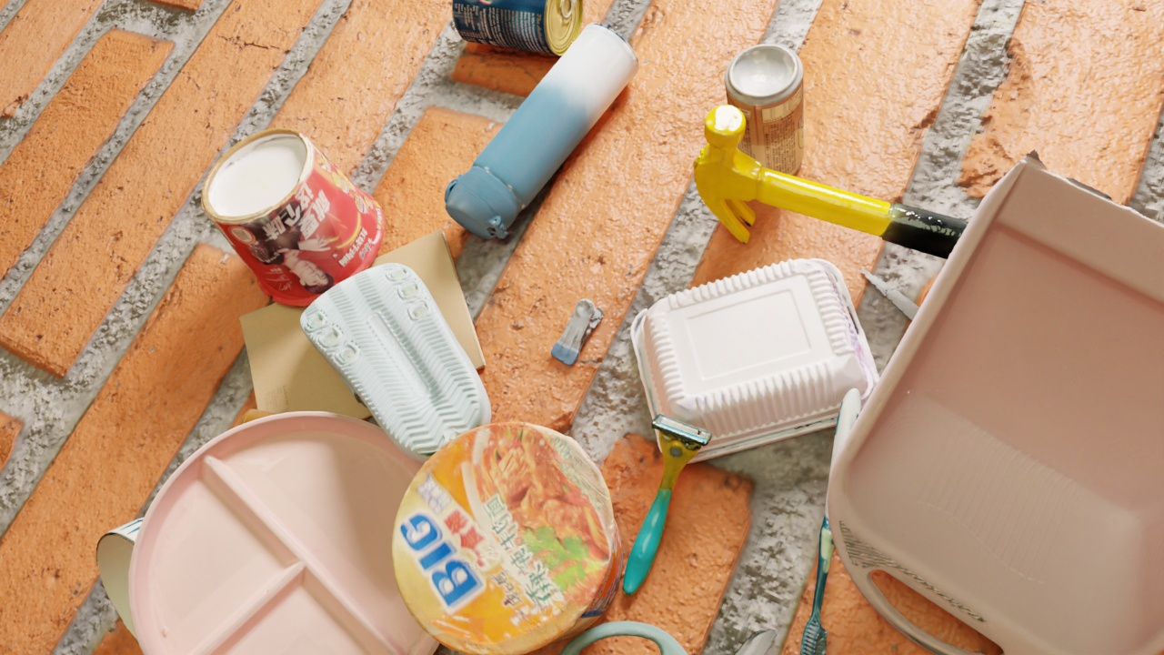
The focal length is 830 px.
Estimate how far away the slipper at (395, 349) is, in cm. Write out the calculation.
Edges: (346, 279), (446, 443)
Actual span across the line of sight: about 15.7 cm
Span in the image = sqrt((446 - 346)^2 + (443 - 279)^2) = 192 px
Depth = focal length * actual span / span in the image = 830 * 15.7 / 192 = 67.9 cm
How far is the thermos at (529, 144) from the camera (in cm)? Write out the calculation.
Edges: (618, 35), (463, 227)
Actual span across the line of sight: about 22.4 cm
Span in the image = sqrt((618 - 463)^2 + (227 - 35)^2) = 247 px
Depth = focal length * actual span / span in the image = 830 * 22.4 / 247 = 75.3 cm
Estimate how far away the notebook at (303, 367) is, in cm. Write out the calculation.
Edges: (253, 389), (465, 296)
Actual span across the line of sight: about 20.8 cm
Span in the image = sqrt((465 - 253)^2 + (389 - 296)^2) = 232 px
Depth = focal length * actual span / span in the image = 830 * 20.8 / 232 = 74.4 cm
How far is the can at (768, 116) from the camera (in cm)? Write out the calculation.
Edges: (768, 44), (768, 168)
Actual span across the line of sight: about 10.0 cm
Span in the image = 168 - 44 = 124 px
Depth = focal length * actual span / span in the image = 830 * 10.0 / 124 = 66.9 cm
